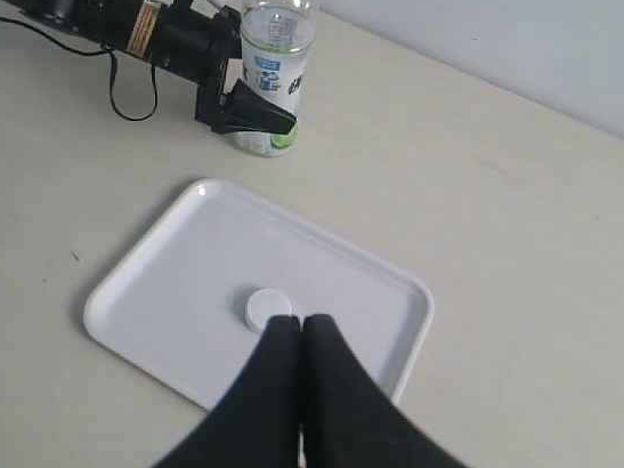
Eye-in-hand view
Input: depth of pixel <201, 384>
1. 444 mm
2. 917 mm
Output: 1.
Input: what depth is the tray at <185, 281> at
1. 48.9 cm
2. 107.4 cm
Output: 1.
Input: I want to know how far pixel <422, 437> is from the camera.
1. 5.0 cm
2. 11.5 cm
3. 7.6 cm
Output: 3.
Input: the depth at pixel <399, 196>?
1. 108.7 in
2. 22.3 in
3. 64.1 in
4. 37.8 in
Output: 2.
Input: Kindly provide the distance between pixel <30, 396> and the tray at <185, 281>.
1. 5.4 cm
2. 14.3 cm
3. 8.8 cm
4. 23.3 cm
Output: 2.
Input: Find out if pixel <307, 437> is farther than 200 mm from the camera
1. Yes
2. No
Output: 2.
